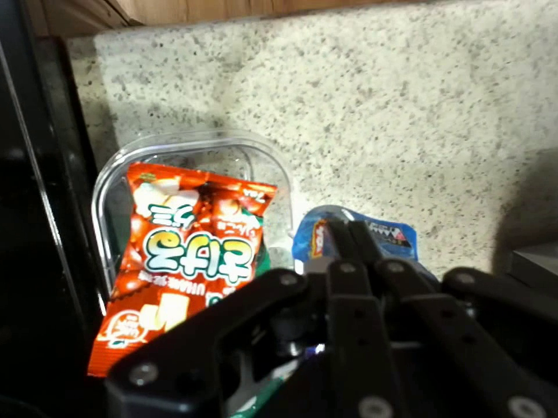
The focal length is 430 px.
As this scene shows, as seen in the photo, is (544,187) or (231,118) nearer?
(231,118)

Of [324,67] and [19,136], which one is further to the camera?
[324,67]

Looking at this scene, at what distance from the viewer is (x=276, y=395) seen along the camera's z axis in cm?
8.4

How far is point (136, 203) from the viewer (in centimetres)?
27.1

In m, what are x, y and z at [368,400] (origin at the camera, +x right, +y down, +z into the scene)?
(0.015, 0.032, 0.071)

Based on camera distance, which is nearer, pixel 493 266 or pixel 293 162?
pixel 293 162

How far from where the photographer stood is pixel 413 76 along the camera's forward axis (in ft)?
1.195

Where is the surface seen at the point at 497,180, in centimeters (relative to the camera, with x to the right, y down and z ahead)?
(21.4, -2.8, 42.1)

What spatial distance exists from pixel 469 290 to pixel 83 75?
29.1cm

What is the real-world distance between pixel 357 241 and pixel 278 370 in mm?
54

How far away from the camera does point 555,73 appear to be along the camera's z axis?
400 mm

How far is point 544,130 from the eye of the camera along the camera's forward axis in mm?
417

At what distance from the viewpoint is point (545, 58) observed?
392 millimetres

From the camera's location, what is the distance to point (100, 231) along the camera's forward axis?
0.267 m

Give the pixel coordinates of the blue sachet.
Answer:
(397, 240)

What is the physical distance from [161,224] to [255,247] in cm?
6.4

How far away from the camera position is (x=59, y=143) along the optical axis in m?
0.260

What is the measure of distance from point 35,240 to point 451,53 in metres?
0.354
